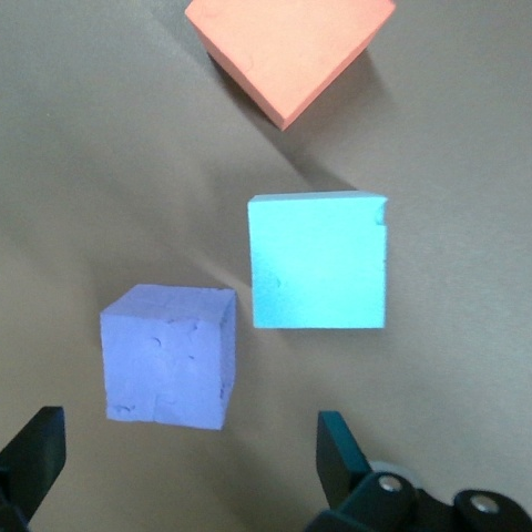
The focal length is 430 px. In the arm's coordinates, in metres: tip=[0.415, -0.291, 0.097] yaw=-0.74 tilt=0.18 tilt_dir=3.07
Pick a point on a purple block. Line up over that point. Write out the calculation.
Purple block: pixel (169, 355)
Spot straight below the gripper: (211, 377)
Offset right in the picture ~ -0.021 m
Offset up in the picture ~ 0.010 m
Picture right, in the arm's axes = (cos(yaw), sin(yaw)) = (cos(-0.74), sin(-0.74)) = (0.738, -0.674)
Picture up, in the arm's axes = (-sin(yaw), cos(yaw)) = (0.674, 0.738)
Move = offset right * picture right + offset up * picture up = -0.021 * (0.738, -0.674) + 0.010 * (0.674, 0.738) = (-0.009, 0.022) m
Goal = tip + move = (0.415, -0.291) + (-0.009, 0.022) = (0.406, -0.269) m
Distance to move = sqrt((-0.009)**2 + 0.022**2) = 0.024 m
Already lined up (within 0.02 m)? 0.024 >= 0.02, so no
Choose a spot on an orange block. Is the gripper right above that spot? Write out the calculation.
Orange block: pixel (287, 50)
Spot straight below the gripper: (211, 377)
Offset right in the picture ~ 0.034 m
Offset up in the picture ~ 0.146 m
Picture right, in the arm's axes = (cos(yaw), sin(yaw)) = (cos(-0.74), sin(-0.74)) = (0.738, -0.674)
Picture up, in the arm's axes = (-sin(yaw), cos(yaw)) = (0.674, 0.738)
Move = offset right * picture right + offset up * picture up = 0.034 * (0.738, -0.674) + 0.146 * (0.674, 0.738) = (0.123, 0.085) m
Goal = tip + move = (0.415, -0.291) + (0.123, 0.085) = (0.538, -0.206) m
Distance to move = sqrt(0.123**2 + 0.085**2) = 0.150 m
Lined up (within 0.02 m)? 0.150 >= 0.02, so no
